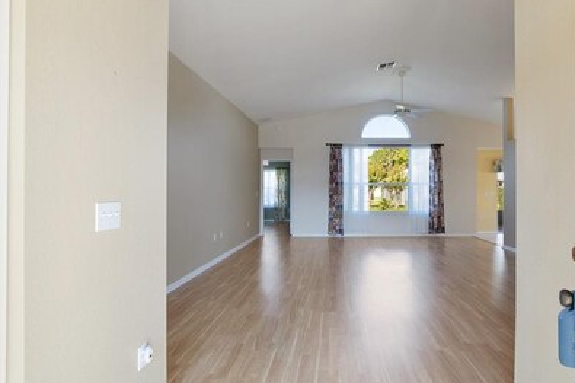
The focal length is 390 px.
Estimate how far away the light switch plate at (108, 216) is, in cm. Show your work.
Opposite edges: (108, 201), (108, 230)
True size: about 11.1 cm
Apparent size = 230 - 201 = 29 px
Depth = focal length * true size / apparent size = 390 * 11.1 / 29 = 149.3 cm
